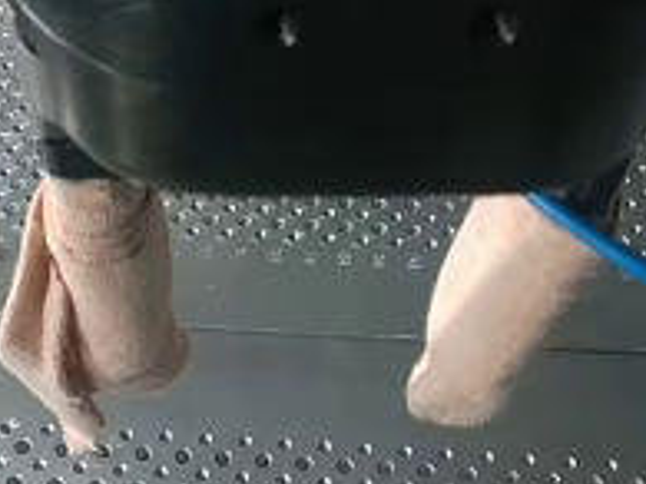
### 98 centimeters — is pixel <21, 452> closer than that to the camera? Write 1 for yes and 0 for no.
1

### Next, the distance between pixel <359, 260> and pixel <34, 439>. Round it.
around 21 centimeters

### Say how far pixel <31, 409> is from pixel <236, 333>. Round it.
around 11 centimeters

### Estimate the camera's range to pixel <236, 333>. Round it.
around 54 centimeters

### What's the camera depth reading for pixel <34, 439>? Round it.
around 49 centimeters

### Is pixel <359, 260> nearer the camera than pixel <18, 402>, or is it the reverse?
pixel <18, 402>

